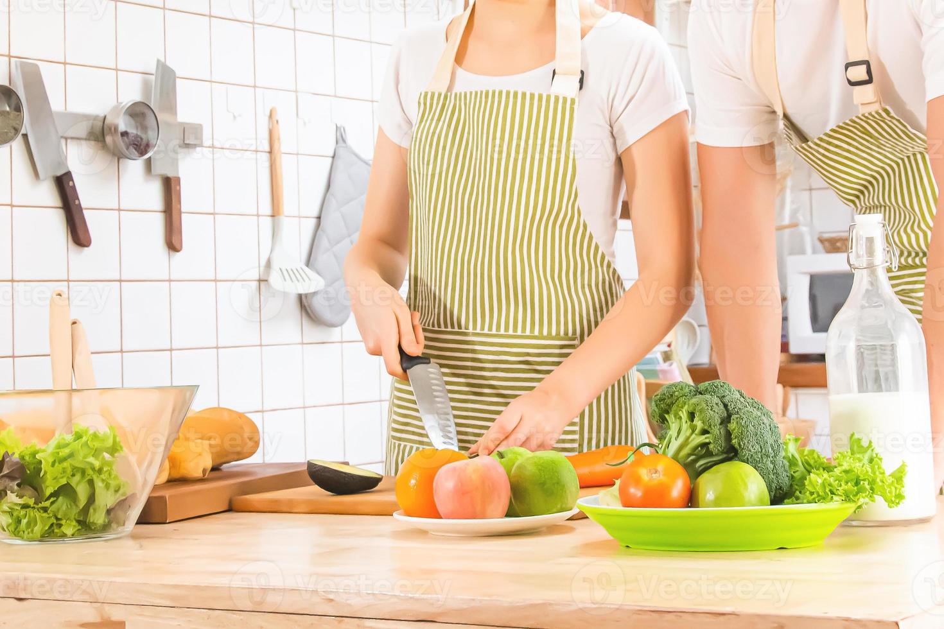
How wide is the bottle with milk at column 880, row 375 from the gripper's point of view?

0.09 metres

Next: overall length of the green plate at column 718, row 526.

0.24 metres

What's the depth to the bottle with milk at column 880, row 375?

1.48 metres

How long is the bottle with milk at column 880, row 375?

0.30 metres

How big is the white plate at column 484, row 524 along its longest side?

0.18 metres

